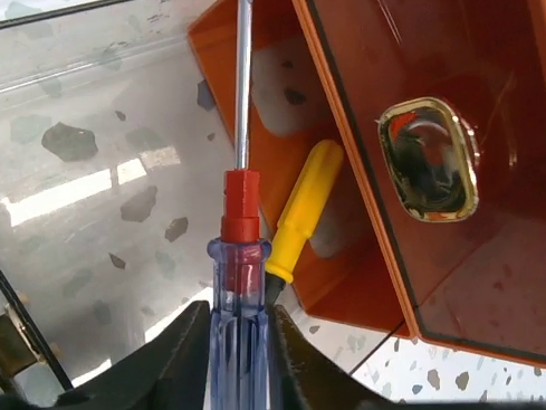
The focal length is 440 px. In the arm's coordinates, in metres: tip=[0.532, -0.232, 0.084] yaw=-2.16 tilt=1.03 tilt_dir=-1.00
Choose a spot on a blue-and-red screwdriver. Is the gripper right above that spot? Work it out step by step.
Blue-and-red screwdriver: at (238, 332)
Spot straight below the gripper: (165, 297)
Error right in the image ≈ -0.010 m (as if seen from straight overhead; perspective puts the point's pixel right of the landing spot)
Error up in the image ≈ -0.005 m
Image right, in the arm's axes = (cos(yaw), sin(yaw)) = (cos(-2.16), sin(-2.16)) = (-0.556, -0.831)
Image up, in the arm's axes = (-sin(yaw), cos(yaw)) = (0.831, -0.556)
Move = error right * image right + error up * image up = -0.010 * (-0.556, -0.831) + (-0.005) * (0.831, -0.556) = (0.001, 0.011) m
Goal = tip + move = (0.532, -0.232) + (0.001, 0.011) = (0.533, -0.221) m
Distance to move = sqrt(0.001^2 + 0.011^2) = 0.011 m
Lined up (within 0.02 m)? 0.011 < 0.02, so yes
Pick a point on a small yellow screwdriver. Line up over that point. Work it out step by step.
Small yellow screwdriver: at (297, 222)
Spot straight below the gripper: (165, 297)
Error right in the image ≈ 0.063 m
Error up in the image ≈ 0.036 m
Image right, in the arm's axes = (cos(yaw), sin(yaw)) = (cos(-2.16), sin(-2.16)) = (-0.556, -0.831)
Image up, in the arm's axes = (-sin(yaw), cos(yaw)) = (0.831, -0.556)
Move = error right * image right + error up * image up = 0.063 * (-0.556, -0.831) + 0.036 * (0.831, -0.556) = (-0.005, -0.072) m
Goal = tip + move = (0.532, -0.232) + (-0.005, -0.072) = (0.527, -0.304) m
Distance to move = sqrt((-0.005)^2 + (-0.072)^2) = 0.072 m
Lined up to begin with (within 0.02 m)? 0.072 >= 0.02, so no
